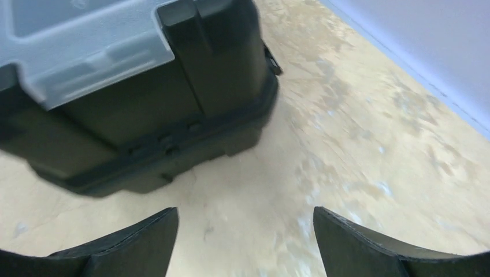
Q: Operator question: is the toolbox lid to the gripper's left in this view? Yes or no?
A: Yes
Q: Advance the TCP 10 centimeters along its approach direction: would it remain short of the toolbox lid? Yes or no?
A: No
